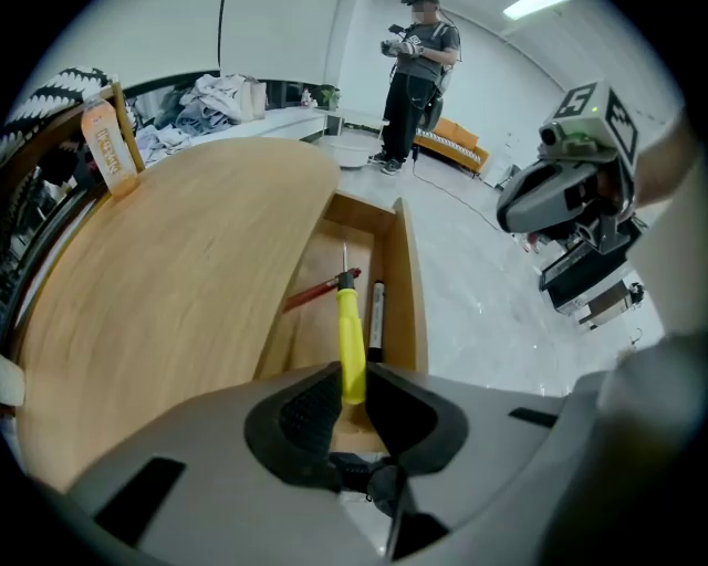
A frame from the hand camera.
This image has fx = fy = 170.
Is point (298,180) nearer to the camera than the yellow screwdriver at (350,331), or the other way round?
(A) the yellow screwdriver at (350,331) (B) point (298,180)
A
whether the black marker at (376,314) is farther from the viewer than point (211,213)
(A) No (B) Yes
B
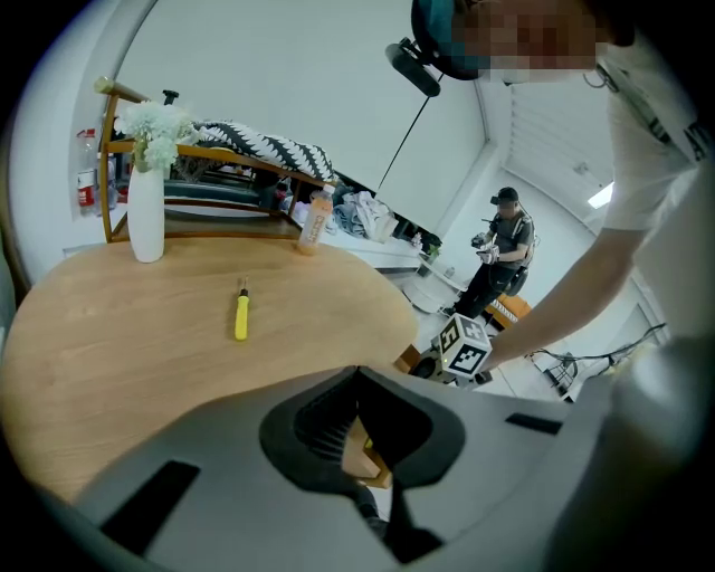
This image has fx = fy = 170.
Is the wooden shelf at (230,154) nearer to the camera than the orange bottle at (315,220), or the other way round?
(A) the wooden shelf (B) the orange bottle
A
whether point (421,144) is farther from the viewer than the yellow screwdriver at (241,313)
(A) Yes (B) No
A
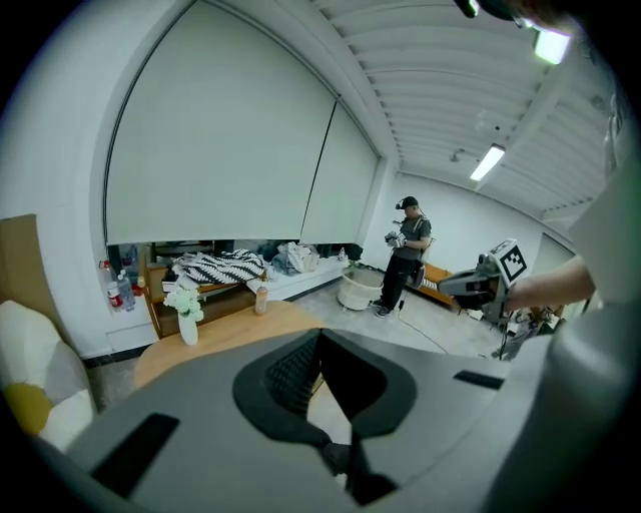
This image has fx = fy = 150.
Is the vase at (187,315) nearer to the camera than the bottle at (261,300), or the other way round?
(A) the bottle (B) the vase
B
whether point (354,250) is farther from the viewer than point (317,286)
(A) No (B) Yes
B
